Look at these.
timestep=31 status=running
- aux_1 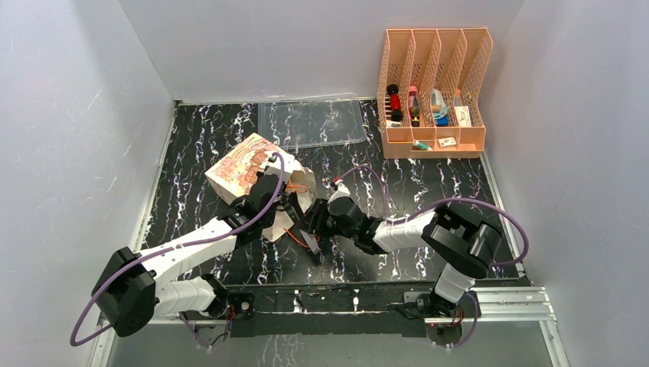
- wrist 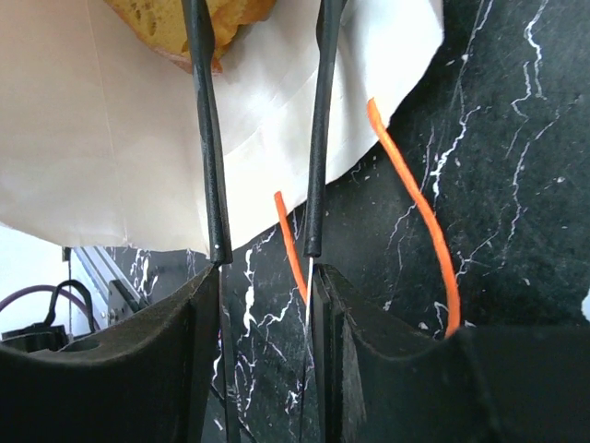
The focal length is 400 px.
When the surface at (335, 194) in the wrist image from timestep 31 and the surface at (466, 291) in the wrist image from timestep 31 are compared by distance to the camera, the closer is the surface at (466, 291) in the wrist image from timestep 31.
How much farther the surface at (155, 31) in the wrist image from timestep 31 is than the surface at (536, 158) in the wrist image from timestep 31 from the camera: 8.5 centimetres.
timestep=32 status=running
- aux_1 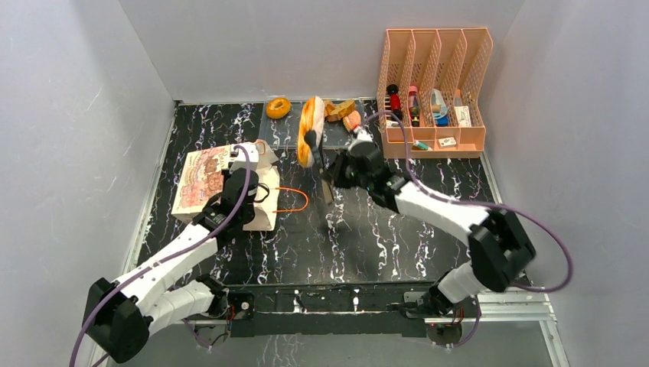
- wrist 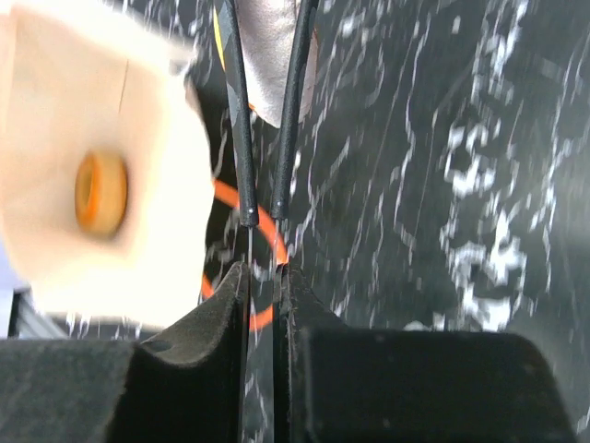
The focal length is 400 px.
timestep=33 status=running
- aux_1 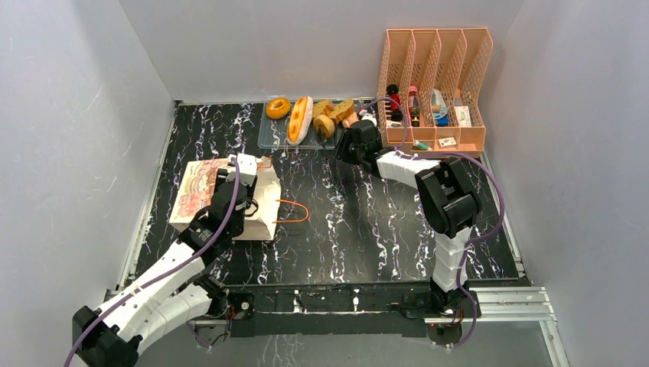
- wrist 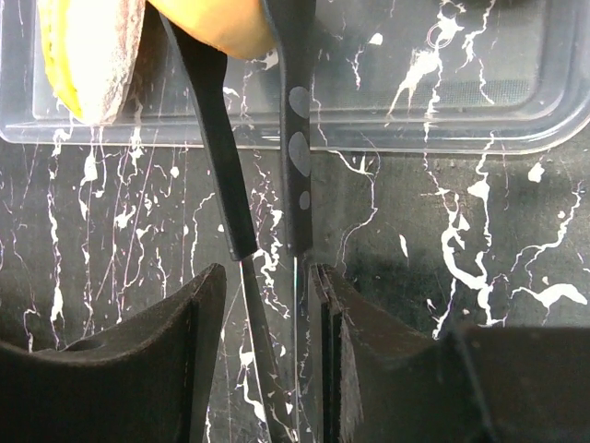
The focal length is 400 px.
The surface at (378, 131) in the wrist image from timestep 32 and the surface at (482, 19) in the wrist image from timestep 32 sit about 9.3 centimetres from each other.
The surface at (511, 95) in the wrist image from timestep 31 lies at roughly 13.0 centimetres from the camera.
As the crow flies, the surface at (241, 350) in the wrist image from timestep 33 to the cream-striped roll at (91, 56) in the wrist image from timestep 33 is 17.5 centimetres.
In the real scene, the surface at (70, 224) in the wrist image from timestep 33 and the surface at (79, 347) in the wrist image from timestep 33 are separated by 25.2 centimetres, point to point.
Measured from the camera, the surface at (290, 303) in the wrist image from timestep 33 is 20.9 centimetres away.
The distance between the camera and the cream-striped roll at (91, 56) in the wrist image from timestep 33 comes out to 20.4 centimetres.
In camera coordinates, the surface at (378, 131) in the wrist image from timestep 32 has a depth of 29.0 centimetres.
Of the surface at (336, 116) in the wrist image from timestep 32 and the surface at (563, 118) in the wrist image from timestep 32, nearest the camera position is the surface at (563, 118) in the wrist image from timestep 32.
